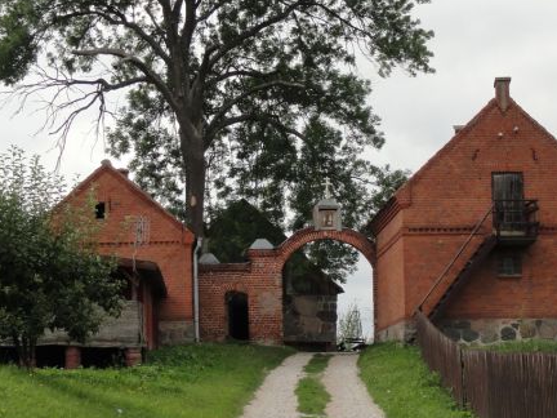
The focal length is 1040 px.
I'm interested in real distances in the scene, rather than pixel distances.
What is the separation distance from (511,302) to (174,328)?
38.1ft

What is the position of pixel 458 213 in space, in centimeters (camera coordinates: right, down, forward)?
(579, 14, 3344)

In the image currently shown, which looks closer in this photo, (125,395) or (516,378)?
(516,378)

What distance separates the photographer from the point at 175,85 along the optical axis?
37282mm

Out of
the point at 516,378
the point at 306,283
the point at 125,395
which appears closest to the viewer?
the point at 516,378

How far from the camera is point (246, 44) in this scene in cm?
3901

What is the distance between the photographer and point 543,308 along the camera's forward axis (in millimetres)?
32981

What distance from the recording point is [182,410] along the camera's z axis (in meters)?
18.5

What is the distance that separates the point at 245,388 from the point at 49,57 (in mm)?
15889

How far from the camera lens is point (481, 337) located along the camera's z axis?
108ft

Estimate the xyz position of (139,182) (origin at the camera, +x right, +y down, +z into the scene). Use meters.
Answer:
(-5.62, -1.08, 42.41)

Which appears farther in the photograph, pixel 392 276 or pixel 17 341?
pixel 392 276

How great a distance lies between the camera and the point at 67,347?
28937 mm

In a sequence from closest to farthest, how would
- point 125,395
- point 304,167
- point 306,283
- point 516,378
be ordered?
1. point 516,378
2. point 125,395
3. point 304,167
4. point 306,283

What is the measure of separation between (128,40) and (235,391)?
60.3ft

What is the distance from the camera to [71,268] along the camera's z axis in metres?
19.5

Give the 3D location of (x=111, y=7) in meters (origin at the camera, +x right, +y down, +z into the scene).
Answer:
(-5.87, -7.10, 36.70)

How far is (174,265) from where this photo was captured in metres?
36.8

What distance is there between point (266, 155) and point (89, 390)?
25134mm

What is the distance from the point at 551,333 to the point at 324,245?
1368cm

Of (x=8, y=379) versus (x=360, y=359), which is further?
(x=360, y=359)

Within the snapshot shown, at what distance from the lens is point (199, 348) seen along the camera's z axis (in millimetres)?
32023

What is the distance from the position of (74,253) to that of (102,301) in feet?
6.62
